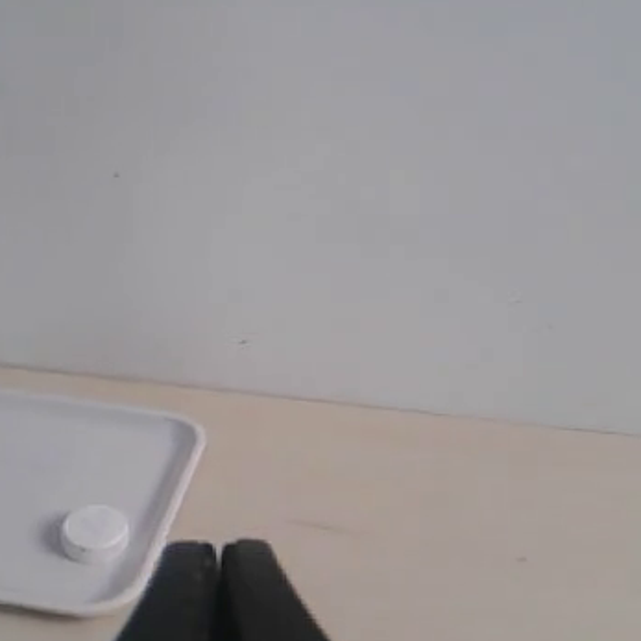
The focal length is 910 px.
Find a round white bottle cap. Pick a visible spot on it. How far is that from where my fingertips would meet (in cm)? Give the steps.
Where the fingertips would meet: at (221, 612), depth: about 12.0 cm
Round white bottle cap: at (95, 531), depth: about 54.3 cm
Ahead = object depth - fingertip depth = 54.3 - 12.0 = 42.3 cm
Right of the fingertips: about -7.0 cm
Down from the fingertips: about 7.1 cm
Distance = sqrt(ahead^2 + right^2 + down^2) = sqrt(42.3^2 + (-7.0)^2 + 7.1^2) = 43.5 cm
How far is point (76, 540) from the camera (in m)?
0.536
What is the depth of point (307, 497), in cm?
59.0
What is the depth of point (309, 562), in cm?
53.8
